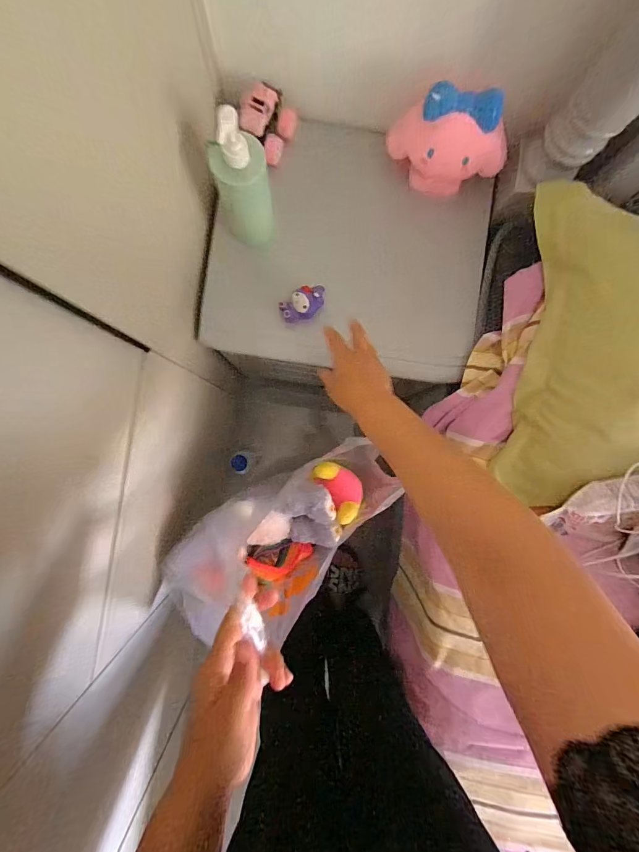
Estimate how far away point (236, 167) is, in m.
0.450
